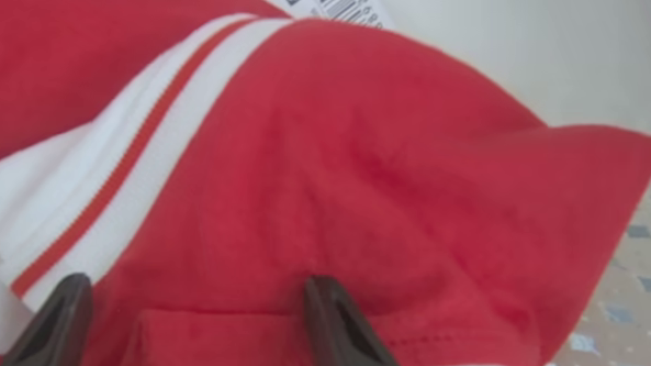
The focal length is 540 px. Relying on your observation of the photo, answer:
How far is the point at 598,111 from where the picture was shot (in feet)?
0.635

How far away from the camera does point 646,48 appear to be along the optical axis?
7.38 inches

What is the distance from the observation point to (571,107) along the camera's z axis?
20.1 cm

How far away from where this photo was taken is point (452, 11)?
0.656 feet

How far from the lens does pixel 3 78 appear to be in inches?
5.28

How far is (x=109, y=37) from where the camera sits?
142mm

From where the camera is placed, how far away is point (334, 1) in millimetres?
182
